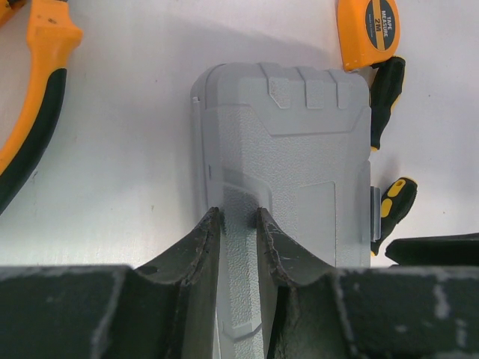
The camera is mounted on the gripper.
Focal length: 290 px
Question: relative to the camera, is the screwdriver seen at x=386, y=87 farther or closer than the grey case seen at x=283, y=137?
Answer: farther

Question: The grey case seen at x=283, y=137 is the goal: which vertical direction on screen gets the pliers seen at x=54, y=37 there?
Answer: down

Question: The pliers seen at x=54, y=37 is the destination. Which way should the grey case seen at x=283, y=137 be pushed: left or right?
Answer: left

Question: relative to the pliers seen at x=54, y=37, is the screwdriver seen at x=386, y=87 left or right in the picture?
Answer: right

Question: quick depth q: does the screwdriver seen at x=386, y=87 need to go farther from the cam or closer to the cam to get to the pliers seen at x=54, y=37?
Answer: closer

